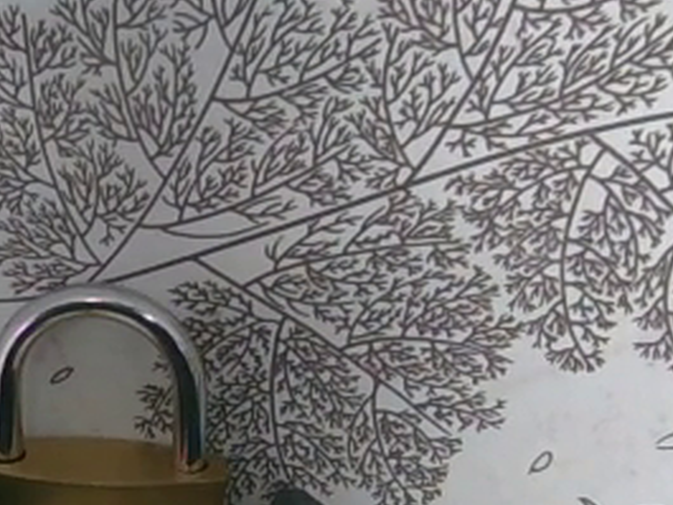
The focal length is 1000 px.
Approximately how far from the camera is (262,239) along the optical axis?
0.445 feet

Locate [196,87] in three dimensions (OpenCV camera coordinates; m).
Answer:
(-0.018, -0.021, 0.128)

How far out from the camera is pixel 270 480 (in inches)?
5.81

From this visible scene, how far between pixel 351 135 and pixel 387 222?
12 mm

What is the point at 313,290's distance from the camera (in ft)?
0.454

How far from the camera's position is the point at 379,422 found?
0.146 meters

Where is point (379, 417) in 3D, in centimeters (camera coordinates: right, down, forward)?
(0.6, 2.4, 14.6)

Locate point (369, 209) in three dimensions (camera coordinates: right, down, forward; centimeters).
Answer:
(0.4, -0.5, 13.5)

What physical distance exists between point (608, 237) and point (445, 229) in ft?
0.068

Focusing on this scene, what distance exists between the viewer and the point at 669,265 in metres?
0.142

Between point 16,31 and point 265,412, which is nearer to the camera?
point 16,31

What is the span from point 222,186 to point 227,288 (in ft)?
0.046

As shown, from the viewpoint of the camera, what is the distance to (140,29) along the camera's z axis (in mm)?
125

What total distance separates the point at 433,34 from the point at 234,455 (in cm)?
6.3

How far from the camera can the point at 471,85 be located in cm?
13.2

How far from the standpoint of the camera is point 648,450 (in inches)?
5.94

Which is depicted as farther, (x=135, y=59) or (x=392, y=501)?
(x=392, y=501)

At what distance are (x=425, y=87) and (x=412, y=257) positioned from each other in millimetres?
22

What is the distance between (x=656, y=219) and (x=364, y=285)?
0.123 feet

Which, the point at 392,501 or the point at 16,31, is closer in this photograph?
the point at 16,31

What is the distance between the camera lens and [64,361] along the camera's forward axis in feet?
0.454
